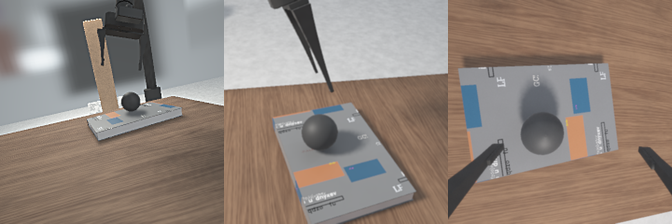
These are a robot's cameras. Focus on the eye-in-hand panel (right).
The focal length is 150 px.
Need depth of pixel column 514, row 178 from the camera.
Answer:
24.3 centimetres
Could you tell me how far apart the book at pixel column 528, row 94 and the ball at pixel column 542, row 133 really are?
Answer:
7.7 centimetres
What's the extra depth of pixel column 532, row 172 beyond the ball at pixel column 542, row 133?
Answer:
7.2 centimetres
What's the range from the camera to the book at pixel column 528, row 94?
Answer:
22.9 centimetres
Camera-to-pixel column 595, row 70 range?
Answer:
25.5 centimetres
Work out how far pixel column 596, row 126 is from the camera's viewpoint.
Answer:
25.4 centimetres
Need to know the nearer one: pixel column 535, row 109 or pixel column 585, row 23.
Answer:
pixel column 535, row 109
